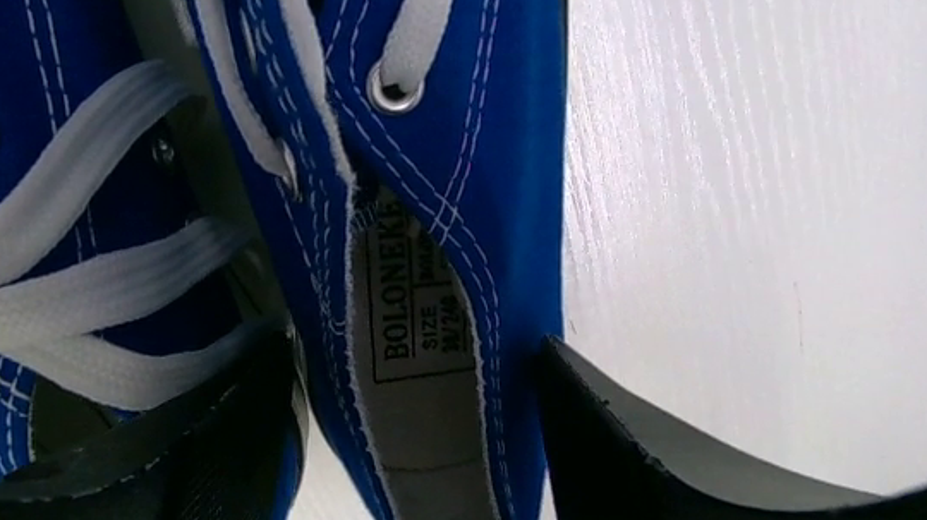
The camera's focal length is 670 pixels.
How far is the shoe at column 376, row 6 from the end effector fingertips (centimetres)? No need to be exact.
8
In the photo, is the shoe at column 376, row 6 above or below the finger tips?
above
